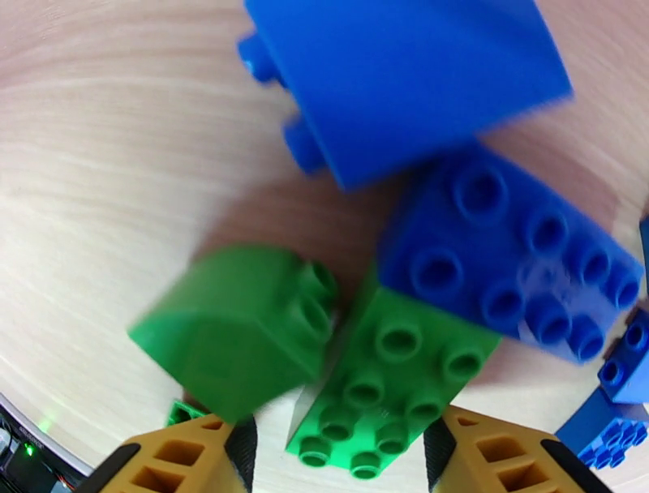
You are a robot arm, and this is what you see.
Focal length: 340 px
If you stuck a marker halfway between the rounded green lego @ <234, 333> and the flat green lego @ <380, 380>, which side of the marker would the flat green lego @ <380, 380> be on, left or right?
Right
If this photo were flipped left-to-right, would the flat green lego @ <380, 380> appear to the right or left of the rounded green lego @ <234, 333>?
Left
